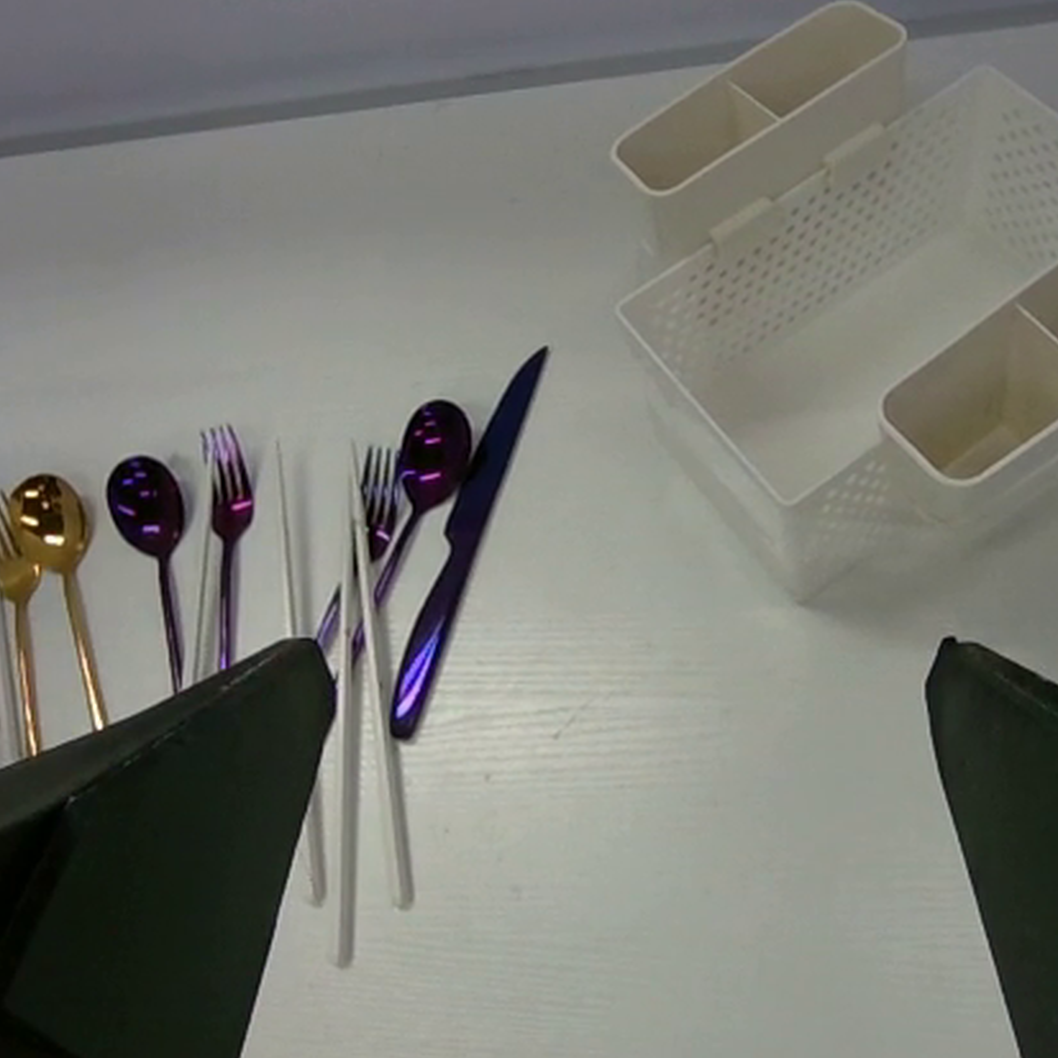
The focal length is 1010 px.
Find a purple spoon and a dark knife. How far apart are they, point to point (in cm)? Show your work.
Purple spoon: at (144, 493), depth ≈ 52.2 cm
Dark knife: at (467, 523), depth ≈ 50.1 cm
Difference in the image plane ≈ 17.2 cm
Depth difference = 52.2 − 50.1 = 2.1 cm
Total distance = √(difference in the image plane² + depth difference²) = √(17.2² + 2.1²) = 17.3 cm
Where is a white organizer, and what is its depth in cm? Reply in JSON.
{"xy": [900, 344], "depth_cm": 49.6}
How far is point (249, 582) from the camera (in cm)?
51.3
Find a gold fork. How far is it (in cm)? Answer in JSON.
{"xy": [19, 577], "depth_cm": 53.6}
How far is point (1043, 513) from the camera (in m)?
0.449
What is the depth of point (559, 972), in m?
0.406
